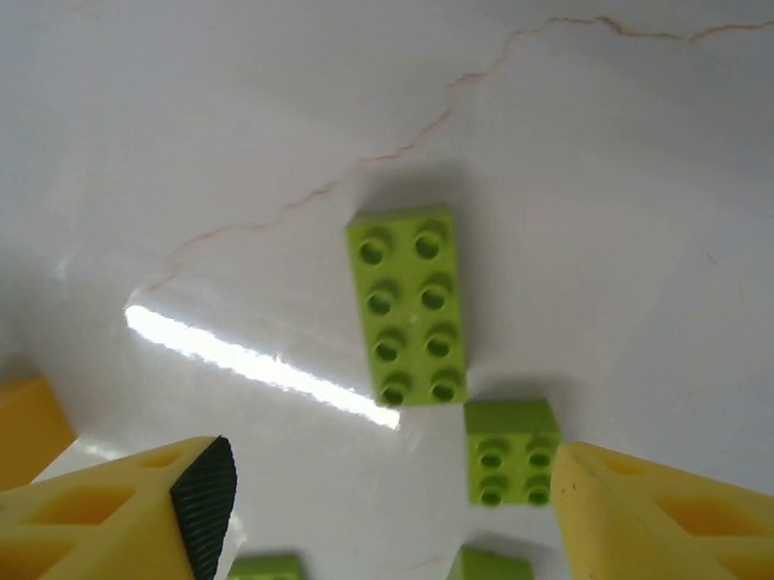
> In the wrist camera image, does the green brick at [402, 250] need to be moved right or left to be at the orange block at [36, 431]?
Left.
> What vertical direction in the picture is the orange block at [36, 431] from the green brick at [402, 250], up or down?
Down.
